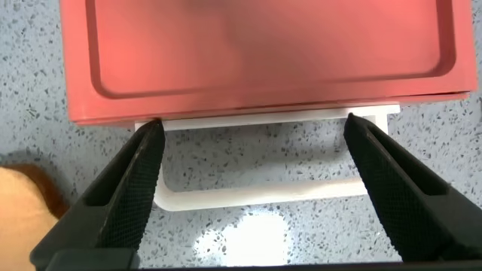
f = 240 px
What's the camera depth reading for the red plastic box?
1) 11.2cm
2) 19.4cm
1

